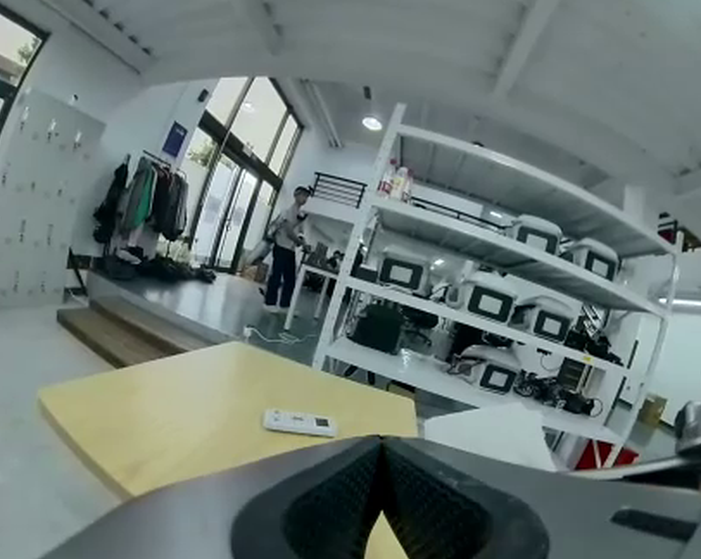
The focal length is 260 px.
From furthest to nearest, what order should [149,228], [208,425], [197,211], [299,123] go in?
[299,123] → [197,211] → [149,228] → [208,425]

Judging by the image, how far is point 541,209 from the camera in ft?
4.712

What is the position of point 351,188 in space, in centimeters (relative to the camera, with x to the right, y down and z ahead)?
(0.3, -248.8, 705.1)

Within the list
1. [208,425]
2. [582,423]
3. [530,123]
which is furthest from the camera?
[530,123]

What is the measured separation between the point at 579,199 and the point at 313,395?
5.195ft

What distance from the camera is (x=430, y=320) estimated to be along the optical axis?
4.526m

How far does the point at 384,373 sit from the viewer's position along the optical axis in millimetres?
1203

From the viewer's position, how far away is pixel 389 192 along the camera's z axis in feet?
4.158

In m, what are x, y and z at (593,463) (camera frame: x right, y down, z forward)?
(1.696, 1.260, 1.101)

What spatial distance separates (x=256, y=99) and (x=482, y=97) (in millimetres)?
4835

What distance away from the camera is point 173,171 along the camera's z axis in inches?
128.76

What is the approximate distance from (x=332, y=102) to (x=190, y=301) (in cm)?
543.8

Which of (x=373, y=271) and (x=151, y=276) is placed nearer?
(x=373, y=271)

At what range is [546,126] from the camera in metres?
1.591

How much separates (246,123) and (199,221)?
217.0cm

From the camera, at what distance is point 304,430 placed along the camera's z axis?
1.318 feet

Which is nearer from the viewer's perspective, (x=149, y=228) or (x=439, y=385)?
(x=439, y=385)

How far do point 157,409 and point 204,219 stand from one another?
512.5 centimetres

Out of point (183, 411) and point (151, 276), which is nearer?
point (183, 411)

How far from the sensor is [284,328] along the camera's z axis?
2.748 m

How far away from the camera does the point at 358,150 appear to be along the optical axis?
7.093 m

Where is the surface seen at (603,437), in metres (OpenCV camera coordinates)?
(1.468, 0.890, 0.940)

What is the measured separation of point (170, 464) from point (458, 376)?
58.20 inches
